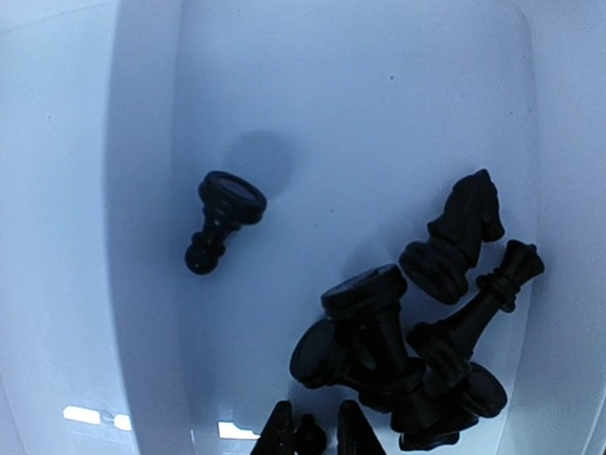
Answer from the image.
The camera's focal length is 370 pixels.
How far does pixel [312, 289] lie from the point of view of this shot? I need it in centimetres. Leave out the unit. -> 9.0
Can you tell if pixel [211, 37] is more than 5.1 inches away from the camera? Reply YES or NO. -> NO
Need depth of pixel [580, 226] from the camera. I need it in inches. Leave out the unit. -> 2.7
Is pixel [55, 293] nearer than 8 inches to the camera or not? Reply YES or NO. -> YES
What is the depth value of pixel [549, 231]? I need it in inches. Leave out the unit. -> 3.2
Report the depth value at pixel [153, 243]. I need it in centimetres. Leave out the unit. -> 7.8
